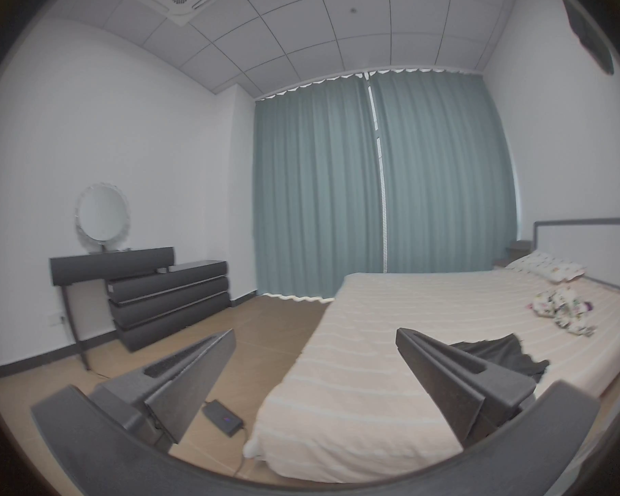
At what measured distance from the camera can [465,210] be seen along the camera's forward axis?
1.49m

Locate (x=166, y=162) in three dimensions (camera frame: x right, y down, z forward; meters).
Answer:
(-1.513, -0.890, 1.430)

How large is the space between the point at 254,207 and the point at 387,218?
5.512ft

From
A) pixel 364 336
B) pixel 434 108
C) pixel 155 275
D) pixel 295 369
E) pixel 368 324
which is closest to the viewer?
pixel 295 369

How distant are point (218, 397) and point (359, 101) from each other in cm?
298.1

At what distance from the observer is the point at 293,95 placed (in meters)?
2.00

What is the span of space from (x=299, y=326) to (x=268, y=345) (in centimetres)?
36.7

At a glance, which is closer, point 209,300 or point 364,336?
point 364,336

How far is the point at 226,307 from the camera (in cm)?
188.4

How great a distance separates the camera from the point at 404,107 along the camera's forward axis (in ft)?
5.15

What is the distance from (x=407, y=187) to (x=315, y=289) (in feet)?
5.18

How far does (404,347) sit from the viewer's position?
7.5 cm

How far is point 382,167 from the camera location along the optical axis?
5.714 feet

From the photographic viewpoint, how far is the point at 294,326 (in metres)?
1.53

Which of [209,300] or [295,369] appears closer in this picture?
[295,369]

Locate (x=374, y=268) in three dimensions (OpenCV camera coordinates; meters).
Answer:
(0.712, 0.226, 1.879)

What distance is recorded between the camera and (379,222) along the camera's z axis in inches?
71.83

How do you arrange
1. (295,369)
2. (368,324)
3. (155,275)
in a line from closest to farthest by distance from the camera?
(295,369) < (368,324) < (155,275)

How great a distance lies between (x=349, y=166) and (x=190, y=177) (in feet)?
6.05

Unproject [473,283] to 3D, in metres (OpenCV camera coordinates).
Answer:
(1.166, 0.259, 0.963)

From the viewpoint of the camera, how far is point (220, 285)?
5.953ft

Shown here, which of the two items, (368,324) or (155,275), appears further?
(155,275)

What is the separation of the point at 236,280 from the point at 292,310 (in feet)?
2.50
